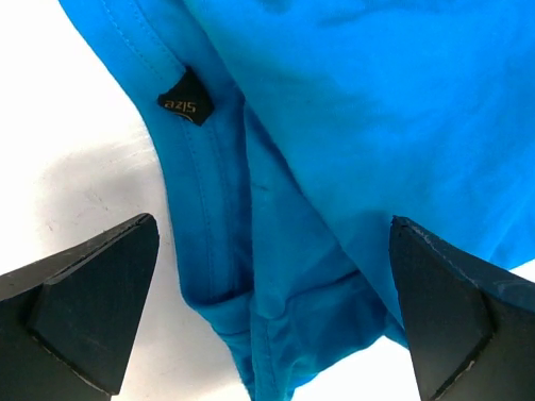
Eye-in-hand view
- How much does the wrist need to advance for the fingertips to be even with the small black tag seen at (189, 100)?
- 3.0 cm forward.
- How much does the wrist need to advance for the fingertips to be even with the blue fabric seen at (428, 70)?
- 4.2 cm forward.
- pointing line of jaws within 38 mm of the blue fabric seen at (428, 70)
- no
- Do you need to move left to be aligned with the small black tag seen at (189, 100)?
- yes
